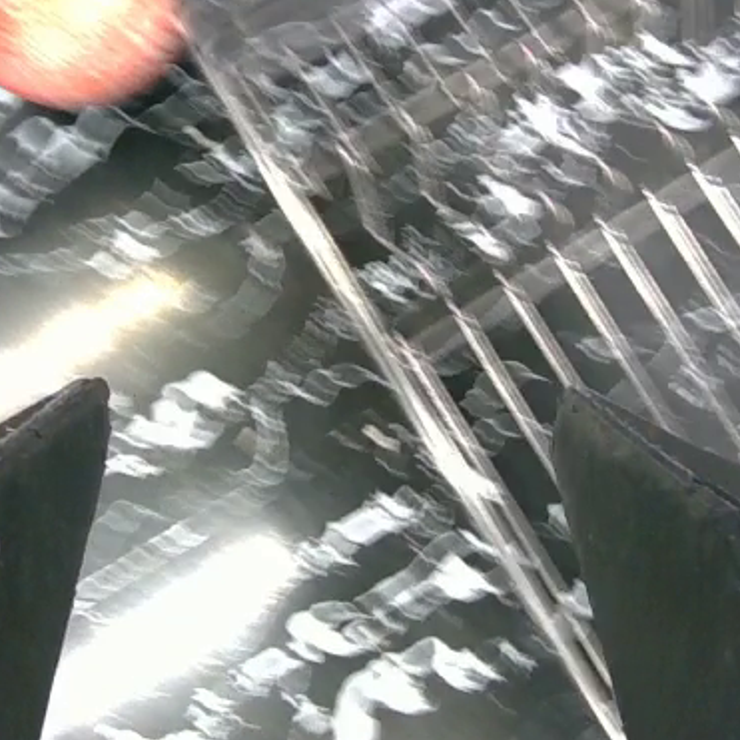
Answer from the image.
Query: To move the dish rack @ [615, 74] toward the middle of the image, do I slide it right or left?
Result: left
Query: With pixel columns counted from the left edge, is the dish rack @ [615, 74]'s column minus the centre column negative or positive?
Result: positive
